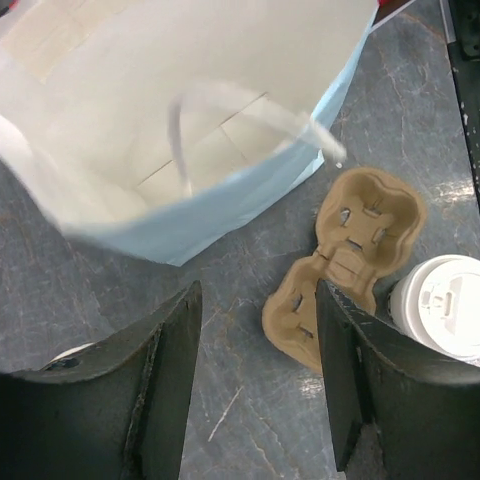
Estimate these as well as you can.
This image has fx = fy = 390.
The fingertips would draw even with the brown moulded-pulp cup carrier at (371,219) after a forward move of 22.3 centimeters.
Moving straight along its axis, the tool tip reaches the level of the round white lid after 8.6 centimeters.
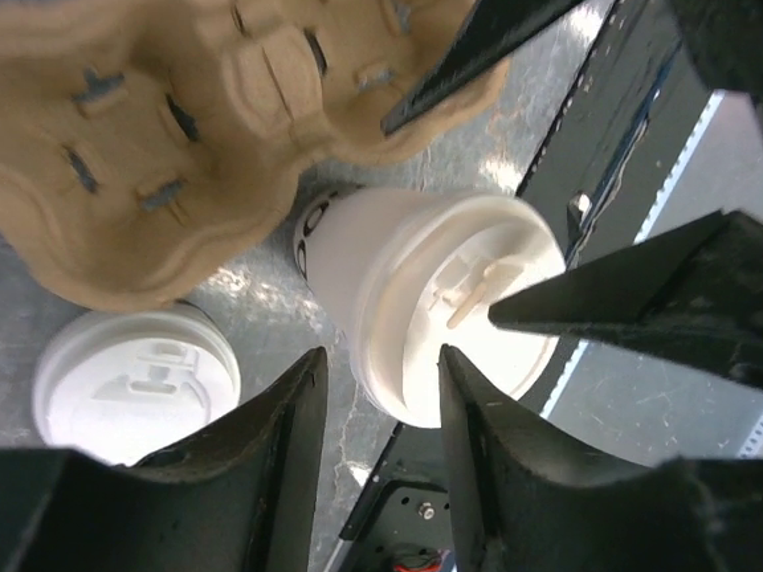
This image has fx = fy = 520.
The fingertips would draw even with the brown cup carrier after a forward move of 11.0 centimeters.
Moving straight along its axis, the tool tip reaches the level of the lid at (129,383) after 3.4 centimeters.
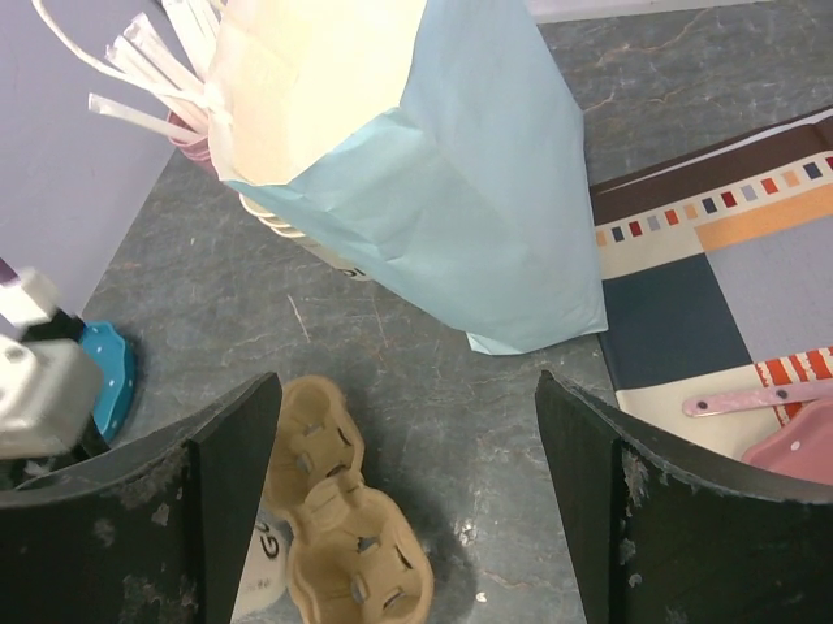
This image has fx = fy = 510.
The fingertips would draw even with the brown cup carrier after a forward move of 2.3 centimeters.
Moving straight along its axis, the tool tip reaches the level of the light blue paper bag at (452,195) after 10.0 centimeters.
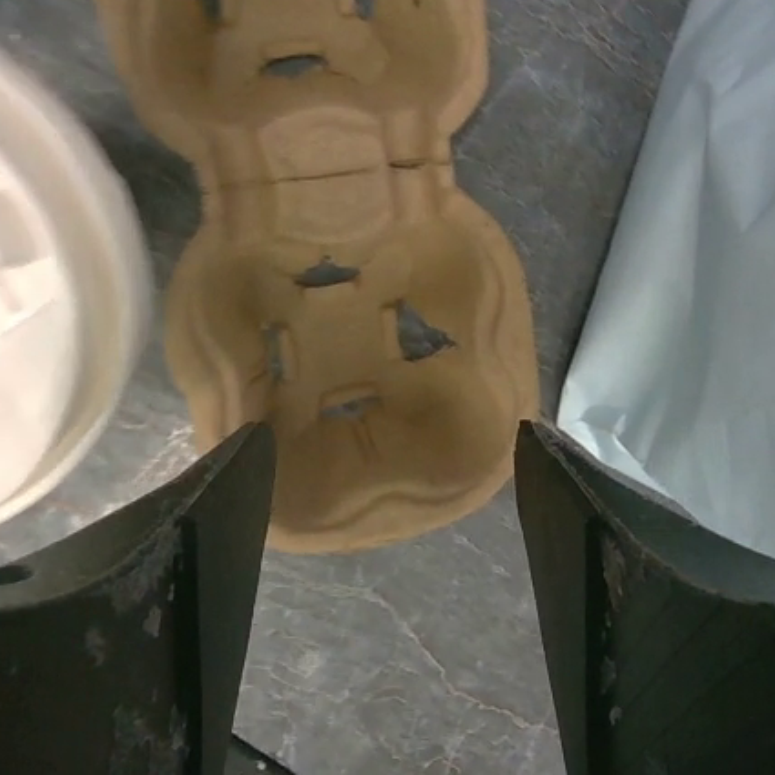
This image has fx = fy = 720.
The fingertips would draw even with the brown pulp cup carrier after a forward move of 8.6 centimeters.
